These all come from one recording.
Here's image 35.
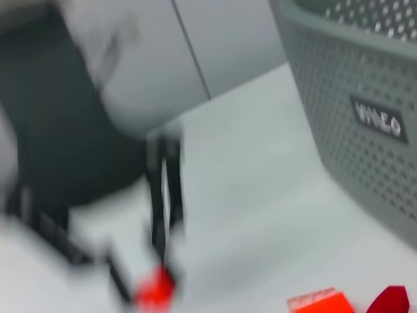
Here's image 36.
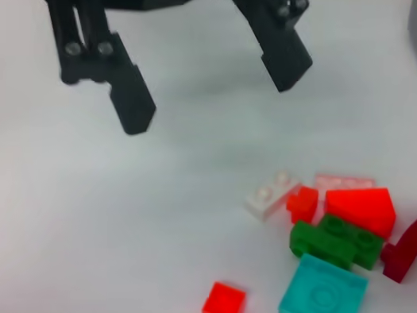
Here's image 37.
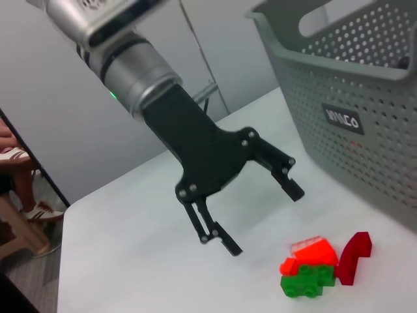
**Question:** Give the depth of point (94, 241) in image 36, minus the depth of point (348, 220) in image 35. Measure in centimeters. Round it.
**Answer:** -20

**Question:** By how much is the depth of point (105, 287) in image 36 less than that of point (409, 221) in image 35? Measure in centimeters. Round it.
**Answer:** 14

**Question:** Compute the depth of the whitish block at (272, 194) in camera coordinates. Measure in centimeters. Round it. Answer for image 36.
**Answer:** 26

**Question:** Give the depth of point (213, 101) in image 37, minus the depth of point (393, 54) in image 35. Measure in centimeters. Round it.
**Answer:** 52

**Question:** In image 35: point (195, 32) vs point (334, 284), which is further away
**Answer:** point (195, 32)

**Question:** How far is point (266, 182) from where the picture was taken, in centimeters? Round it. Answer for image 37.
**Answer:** 50

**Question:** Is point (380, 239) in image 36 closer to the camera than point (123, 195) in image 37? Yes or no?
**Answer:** yes

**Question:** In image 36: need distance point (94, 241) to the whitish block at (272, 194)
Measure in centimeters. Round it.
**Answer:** 10

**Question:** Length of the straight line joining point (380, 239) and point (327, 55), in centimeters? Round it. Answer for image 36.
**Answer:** 17

